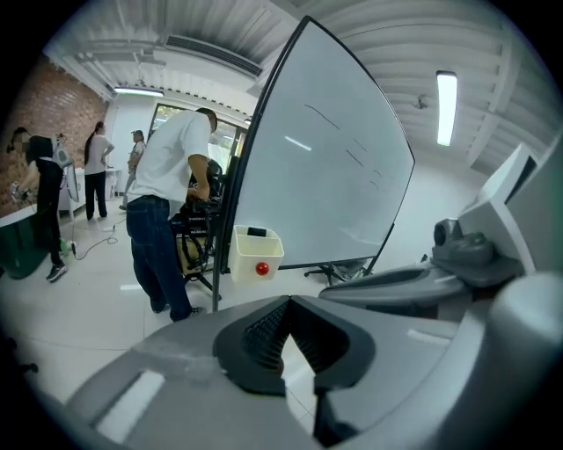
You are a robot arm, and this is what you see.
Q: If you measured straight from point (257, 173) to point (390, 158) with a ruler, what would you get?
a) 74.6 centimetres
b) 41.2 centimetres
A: a
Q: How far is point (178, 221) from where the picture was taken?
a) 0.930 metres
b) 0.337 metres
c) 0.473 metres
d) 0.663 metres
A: d
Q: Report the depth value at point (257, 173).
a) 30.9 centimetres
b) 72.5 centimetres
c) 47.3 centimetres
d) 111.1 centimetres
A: a
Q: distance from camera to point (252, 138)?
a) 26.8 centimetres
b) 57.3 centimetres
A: a
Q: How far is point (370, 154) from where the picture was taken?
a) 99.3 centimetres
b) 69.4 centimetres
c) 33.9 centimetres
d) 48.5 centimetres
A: d
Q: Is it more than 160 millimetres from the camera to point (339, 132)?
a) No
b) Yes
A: b
